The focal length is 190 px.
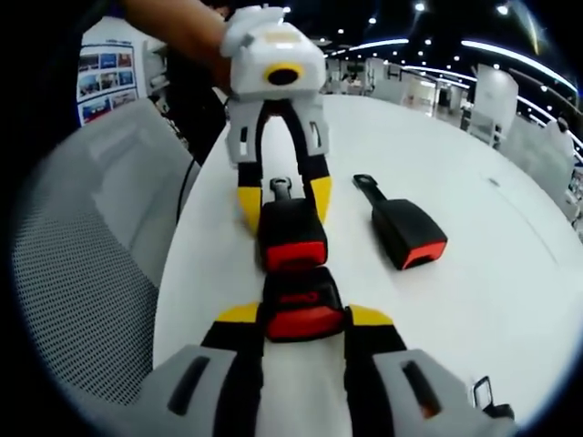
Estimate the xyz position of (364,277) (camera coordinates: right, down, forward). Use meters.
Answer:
(0.053, 0.044, 0.145)

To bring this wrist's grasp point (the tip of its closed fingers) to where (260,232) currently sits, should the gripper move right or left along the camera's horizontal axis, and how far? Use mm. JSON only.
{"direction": "left", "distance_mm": 35}

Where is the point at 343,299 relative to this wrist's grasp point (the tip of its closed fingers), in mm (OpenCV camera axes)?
(29, -5, 6)

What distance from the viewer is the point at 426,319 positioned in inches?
4.29

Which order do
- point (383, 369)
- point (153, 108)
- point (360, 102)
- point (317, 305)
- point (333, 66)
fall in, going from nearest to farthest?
point (383, 369) → point (317, 305) → point (153, 108) → point (360, 102) → point (333, 66)

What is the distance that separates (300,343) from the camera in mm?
109

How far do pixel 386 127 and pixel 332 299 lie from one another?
0.574m

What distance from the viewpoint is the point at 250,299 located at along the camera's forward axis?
13.5 cm

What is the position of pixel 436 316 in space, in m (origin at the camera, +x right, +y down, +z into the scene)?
(0.108, 0.074, 0.108)

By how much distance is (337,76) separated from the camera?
181.34 inches

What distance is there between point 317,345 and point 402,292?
78mm

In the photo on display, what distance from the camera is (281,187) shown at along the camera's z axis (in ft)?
0.783

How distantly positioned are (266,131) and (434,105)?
20.422 feet

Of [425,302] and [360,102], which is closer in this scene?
[425,302]

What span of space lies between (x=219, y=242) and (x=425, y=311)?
19.6 centimetres

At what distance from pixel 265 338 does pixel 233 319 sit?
0.134 ft

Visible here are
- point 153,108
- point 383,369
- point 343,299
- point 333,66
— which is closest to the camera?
point 383,369

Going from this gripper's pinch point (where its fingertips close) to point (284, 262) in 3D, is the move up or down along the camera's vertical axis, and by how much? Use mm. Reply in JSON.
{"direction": "up", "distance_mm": 33}

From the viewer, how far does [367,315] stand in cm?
8.9

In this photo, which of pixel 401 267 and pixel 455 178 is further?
pixel 455 178

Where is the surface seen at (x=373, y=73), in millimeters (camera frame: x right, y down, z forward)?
(2349, -4677, 4318)

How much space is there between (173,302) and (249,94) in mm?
187

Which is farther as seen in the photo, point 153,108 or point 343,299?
point 153,108

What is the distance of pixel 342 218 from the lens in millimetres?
198

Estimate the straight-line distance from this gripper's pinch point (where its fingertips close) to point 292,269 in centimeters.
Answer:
3.0

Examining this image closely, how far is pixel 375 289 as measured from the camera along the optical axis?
0.135m

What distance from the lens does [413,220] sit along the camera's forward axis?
14.8 cm
